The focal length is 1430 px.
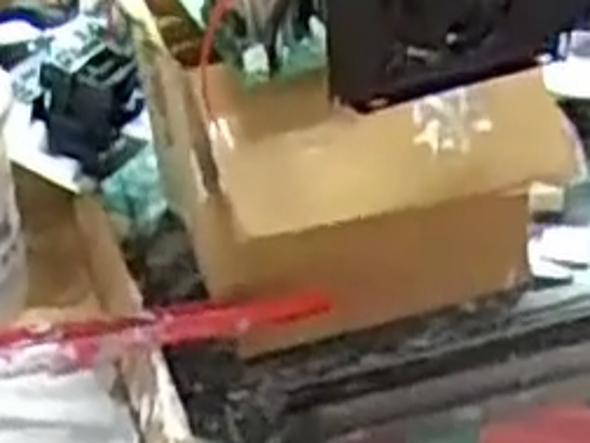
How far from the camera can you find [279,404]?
631 mm

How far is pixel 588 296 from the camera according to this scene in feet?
2.120

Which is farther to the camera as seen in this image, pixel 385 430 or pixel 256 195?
pixel 385 430

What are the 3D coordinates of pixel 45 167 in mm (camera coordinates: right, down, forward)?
(-130, -28, 739)

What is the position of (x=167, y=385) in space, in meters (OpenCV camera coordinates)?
(-0.052, 0.067, 0.581)

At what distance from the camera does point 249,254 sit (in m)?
0.552

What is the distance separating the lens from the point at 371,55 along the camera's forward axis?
493 millimetres

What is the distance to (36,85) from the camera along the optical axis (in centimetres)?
79.2

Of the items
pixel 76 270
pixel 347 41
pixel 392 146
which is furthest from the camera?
pixel 76 270

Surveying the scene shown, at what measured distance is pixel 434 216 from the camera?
550 mm

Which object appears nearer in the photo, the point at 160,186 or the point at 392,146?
the point at 392,146

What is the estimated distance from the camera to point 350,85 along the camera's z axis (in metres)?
0.498

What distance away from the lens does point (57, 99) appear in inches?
30.34

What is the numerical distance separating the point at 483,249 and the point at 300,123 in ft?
0.316

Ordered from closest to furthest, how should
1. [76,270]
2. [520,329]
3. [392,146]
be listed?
[392,146], [520,329], [76,270]

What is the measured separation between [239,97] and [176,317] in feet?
0.337

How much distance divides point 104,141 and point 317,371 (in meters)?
0.216

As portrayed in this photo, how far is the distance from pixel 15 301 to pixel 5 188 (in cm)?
8.0

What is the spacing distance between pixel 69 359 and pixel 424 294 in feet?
0.513

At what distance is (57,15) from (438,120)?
42.7 centimetres

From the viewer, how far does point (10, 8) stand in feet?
3.016

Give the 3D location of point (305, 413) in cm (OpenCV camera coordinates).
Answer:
(0.5, 8.5, 63.5)

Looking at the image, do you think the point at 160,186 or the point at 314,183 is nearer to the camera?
the point at 314,183
